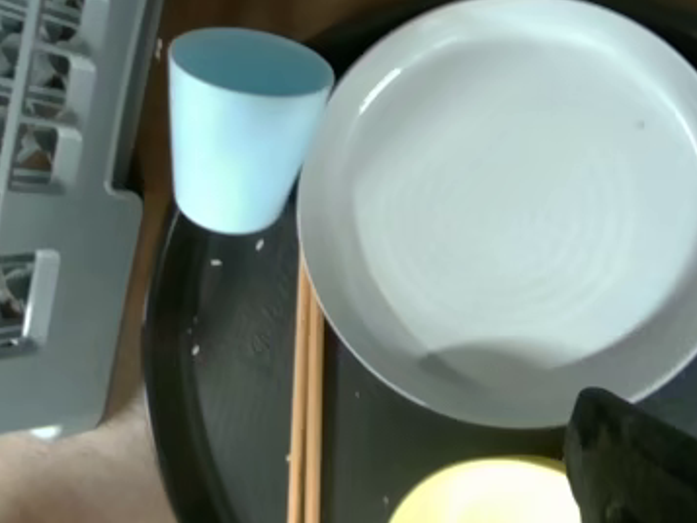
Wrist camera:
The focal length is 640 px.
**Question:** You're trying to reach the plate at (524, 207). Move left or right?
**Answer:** right

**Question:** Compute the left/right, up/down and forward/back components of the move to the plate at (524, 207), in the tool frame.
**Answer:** Right by 4.6 in, then down by 2.2 in, then forward by 7.2 in.

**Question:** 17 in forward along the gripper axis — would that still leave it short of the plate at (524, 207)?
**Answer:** No.

